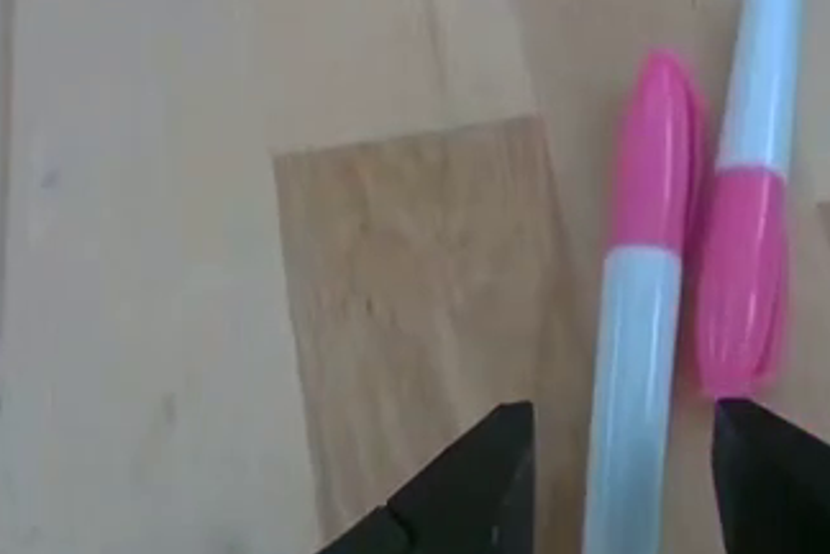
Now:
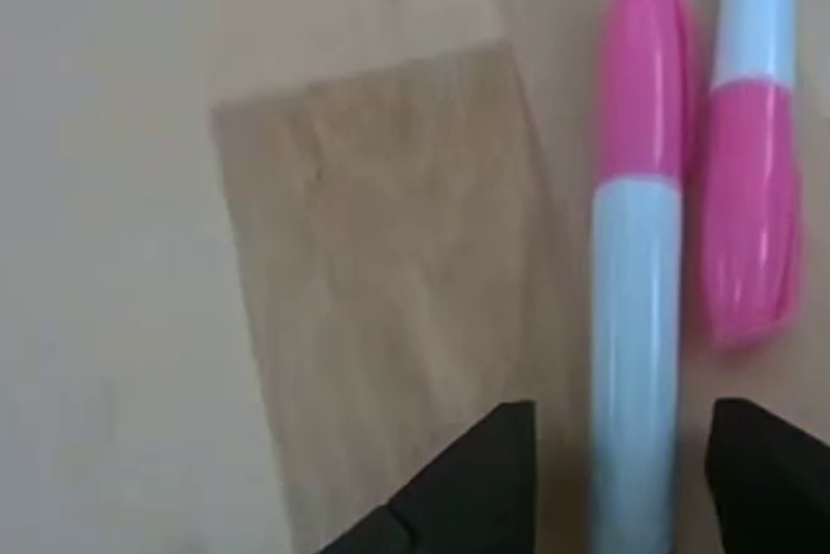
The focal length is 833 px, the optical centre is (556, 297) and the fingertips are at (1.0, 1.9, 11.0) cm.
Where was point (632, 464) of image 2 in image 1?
[623, 491]
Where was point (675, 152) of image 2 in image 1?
[678, 224]
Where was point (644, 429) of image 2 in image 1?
[636, 463]
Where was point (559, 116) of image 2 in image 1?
[579, 185]
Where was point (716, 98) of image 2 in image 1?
[718, 179]
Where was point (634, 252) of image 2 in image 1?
[637, 311]
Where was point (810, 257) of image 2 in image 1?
[792, 325]
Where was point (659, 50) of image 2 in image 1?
[671, 134]
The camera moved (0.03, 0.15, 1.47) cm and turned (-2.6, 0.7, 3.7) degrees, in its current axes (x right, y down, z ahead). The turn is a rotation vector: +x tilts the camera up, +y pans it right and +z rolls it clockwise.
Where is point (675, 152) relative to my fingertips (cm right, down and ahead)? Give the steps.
Match in image 1: (678, 224)
Lens distortion: small
With the camera's turn undone = (678, 224) rotated by (2.6, -0.7, -3.7) degrees = (662, 178)
Parallax in y = 178 − 152 = 26 px
Pixels from centre = 178 − 297 = -119 px
Depth = (focal length × move down − pixels from centre × move ahead) ÷ parallax = (833 × 0.15 − (-119) × 1.47) ÷ 26 = (124.95 − (-174.93)) ÷ 26 = 299.88 ÷ 26 = 11.5 cm
Right of the camera = (x − centre x) × depth ÷ focal length = (675 − 556) × 11.5 ÷ 833 = 1.6 cm
Down from the camera = (y − centre y) × depth ÷ focal length = (152 − 297) × 11.5 ÷ 833 = -2.0 cm
From the fingertips = (right, down, depth) − fingertips = (1.6, -2.0, 11.5) − (1.0, 1.9, 11.0) = (0.6, -3.9, 0.5) cm
Between the fingers? no
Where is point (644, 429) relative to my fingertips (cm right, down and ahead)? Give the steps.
Match in image 1: (636, 463)
Lens distortion: small, but the point shifts too little to triangulate reliably
Depth by eye ≈ 10.0 cm
Right of the camera = (x − centre x) × depth ÷ focal length = (644 − 556) × 10.0 ÷ 833 = 1.1 cm
Down from the camera = (y − centre y) × depth ÷ focal length = (429 − 297) × 10.0 ÷ 833 = 1.6 cm
From the fingertips = (right, down, depth) − fingertips = (1.1, 1.6, 10.0) − (1.0, 1.9, 11.0) = (0.1, -0.3, -1.0) cm
Between the fingers? yes
